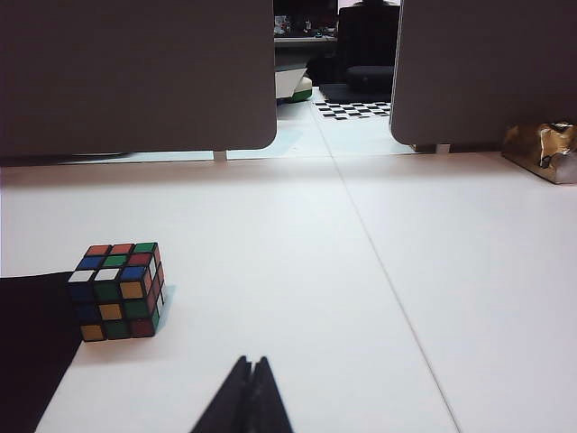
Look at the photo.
Robot, how far forward along the gripper's pointing direction is the cube at (117, 290) from your fingertips? A rough figure will do. Answer: 0.17 metres.
Left or right of the gripper: the cube at (117, 290)? Answer: Left.
